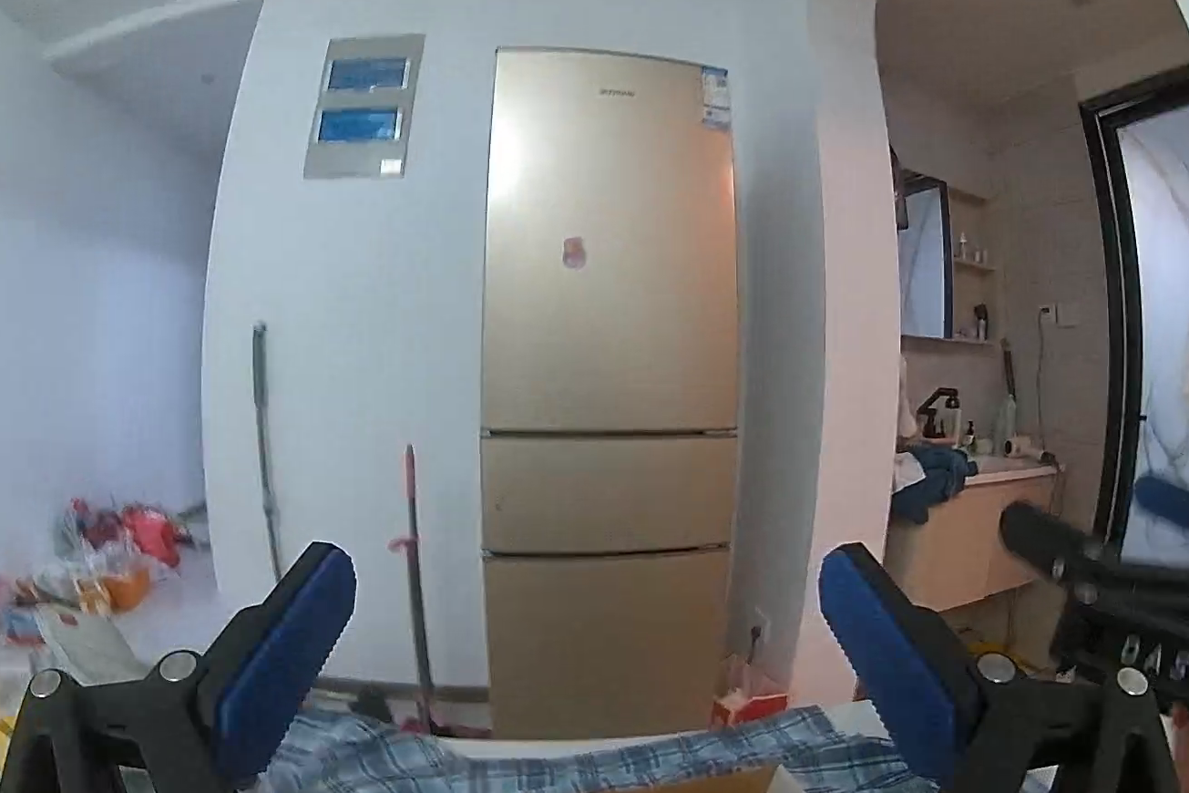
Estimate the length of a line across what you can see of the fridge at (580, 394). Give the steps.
Actual size ≈ 51.6 cm
Endpoints: (482, 393), (737, 396)
Size in pixels = √((737 − 482)² + (396 − 393)²) = 255 px
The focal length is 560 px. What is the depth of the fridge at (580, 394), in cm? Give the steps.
Distance = focal length × actual size ÷ size in pixels = 560 × 51.6 ÷ 255 = 113.3 cm
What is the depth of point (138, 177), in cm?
223.7
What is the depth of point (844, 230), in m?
1.243
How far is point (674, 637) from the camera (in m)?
1.122
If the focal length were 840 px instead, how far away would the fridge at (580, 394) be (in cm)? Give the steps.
Distance = focal length × actual size ÷ size in pixels = 840 × 51.6 ÷ 255 = 170.0 cm
